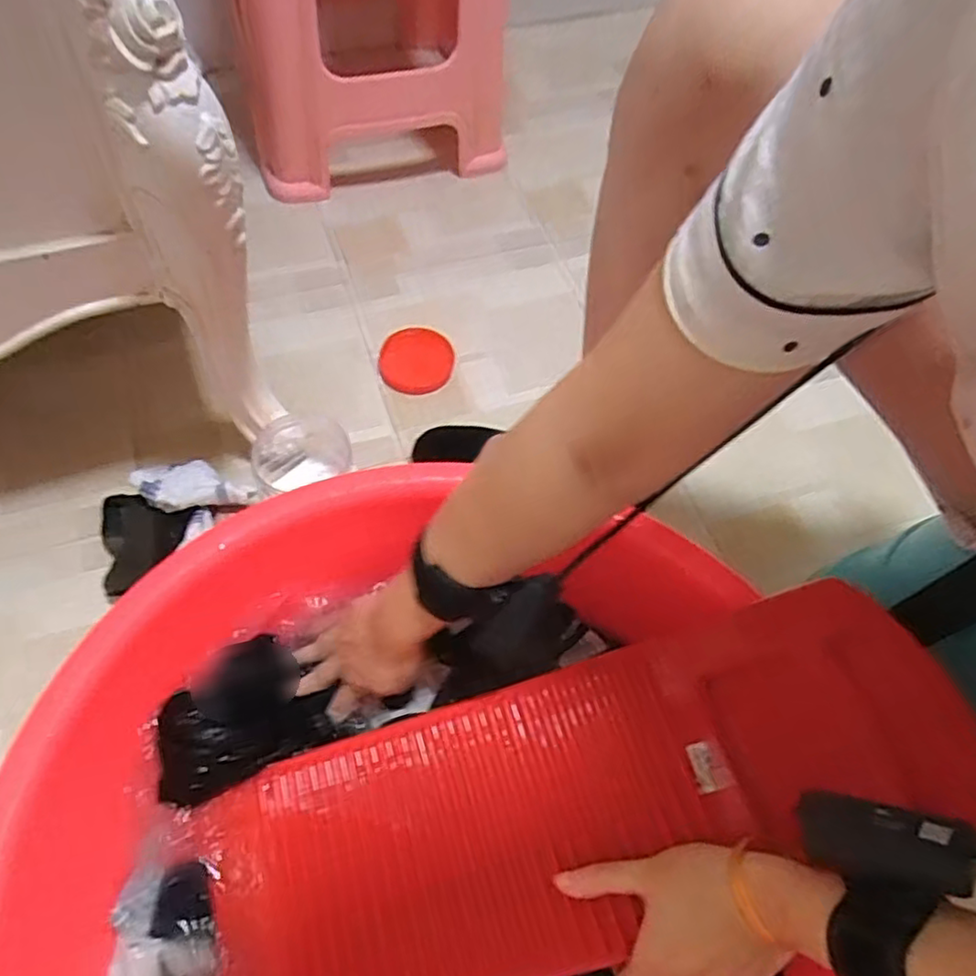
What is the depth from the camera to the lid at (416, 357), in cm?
83.8
